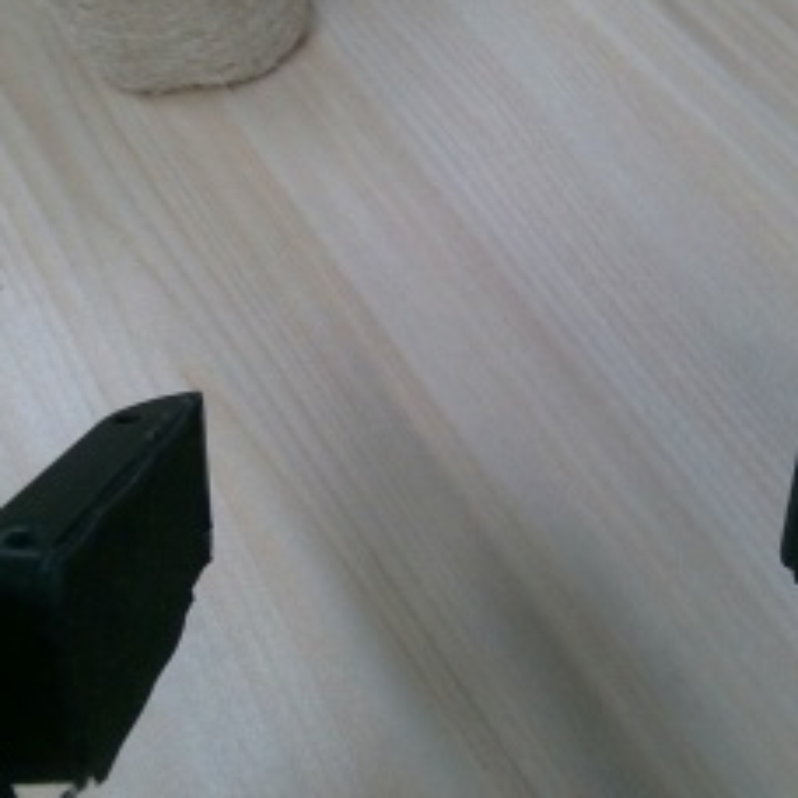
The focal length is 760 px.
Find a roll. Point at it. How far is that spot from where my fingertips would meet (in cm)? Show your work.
Where the fingertips would meet: pixel (482, 421), depth ≈ 11.2 cm
Roll: pixel (176, 19), depth ≈ 15.3 cm
Ahead = object depth − fingertip depth = 15.3 − 11.2 = 4.1 cm
Right of the fingertips ≈ -5.8 cm
Down from the fingertips ≈ -7.9 cm
Straight-line distance = √(ahead² + right² + down²) = √(4.1² + (-5.8)² + (-7.9)²) = 10.6 cm
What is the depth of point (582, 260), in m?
0.16
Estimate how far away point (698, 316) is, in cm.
15.7
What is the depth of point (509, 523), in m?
0.15
